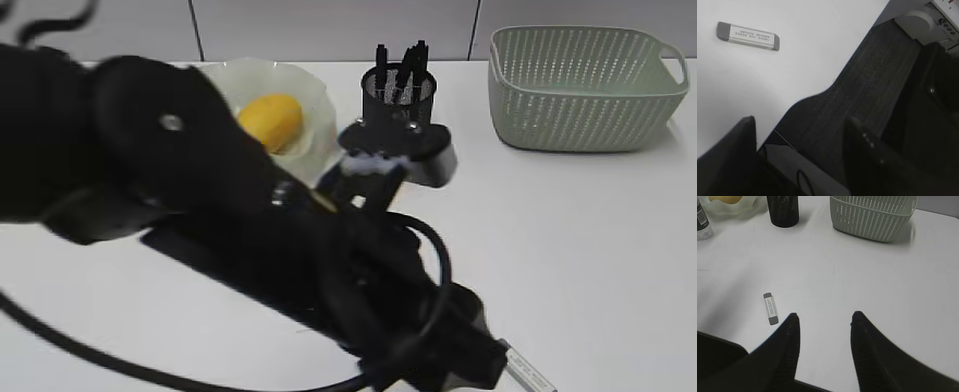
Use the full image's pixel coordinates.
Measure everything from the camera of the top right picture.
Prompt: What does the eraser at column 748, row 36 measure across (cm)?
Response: 1.7 cm

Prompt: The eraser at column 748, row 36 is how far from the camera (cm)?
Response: 24.5 cm

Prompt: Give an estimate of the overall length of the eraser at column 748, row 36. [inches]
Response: 2.5 in

